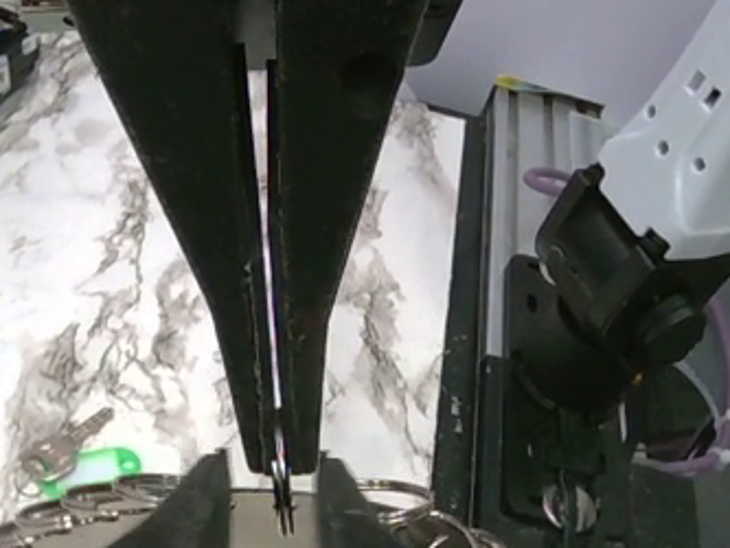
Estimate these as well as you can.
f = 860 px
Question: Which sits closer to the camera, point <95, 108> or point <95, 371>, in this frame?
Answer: point <95, 371>

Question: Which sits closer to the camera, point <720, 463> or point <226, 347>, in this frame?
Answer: point <226, 347>

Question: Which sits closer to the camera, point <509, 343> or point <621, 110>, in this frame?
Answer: point <509, 343>

